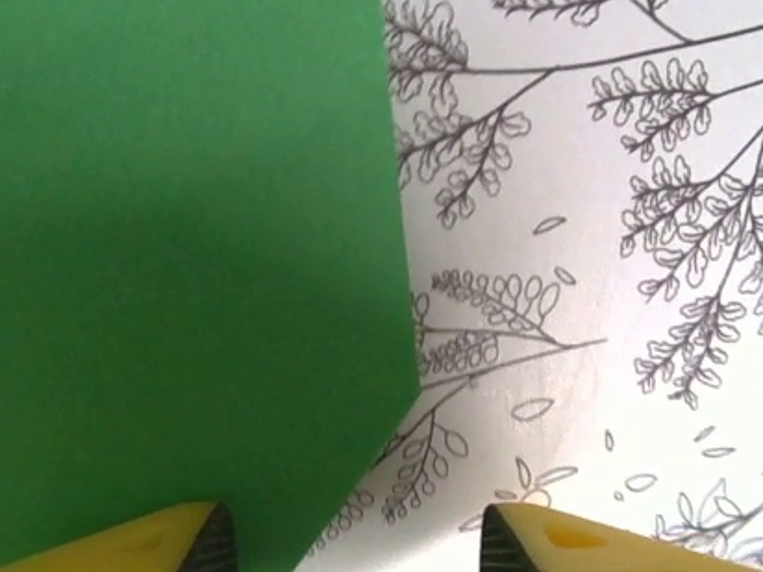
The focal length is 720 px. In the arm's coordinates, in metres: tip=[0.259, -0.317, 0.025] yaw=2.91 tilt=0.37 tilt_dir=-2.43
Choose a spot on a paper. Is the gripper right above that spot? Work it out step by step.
Paper: pixel (63, 160)
Going straight down, the gripper lands at: (349, 509)
Gap right in the picture ≈ -0.034 m
Gap up in the picture ≈ 0.049 m
Picture right, in the arm's axes = (cos(yaw), sin(yaw)) = (cos(2.91), sin(2.91)) = (-0.973, 0.230)
Picture up, in the arm's axes = (-sin(yaw), cos(yaw)) = (-0.230, -0.973)
Move = gap right × picture right + gap up × picture up = -0.034 × (-0.973, 0.230) + 0.049 × (-0.230, -0.973) = (0.022, -0.055) m
Goal = tip + move = (0.259, -0.317) + (0.022, -0.055) = (0.281, -0.372) m
Length of the move = √(0.022² + (-0.055)²) = 0.059 m
Lined up (within 0.02 m)? 0.059 ≥ 0.02, so no
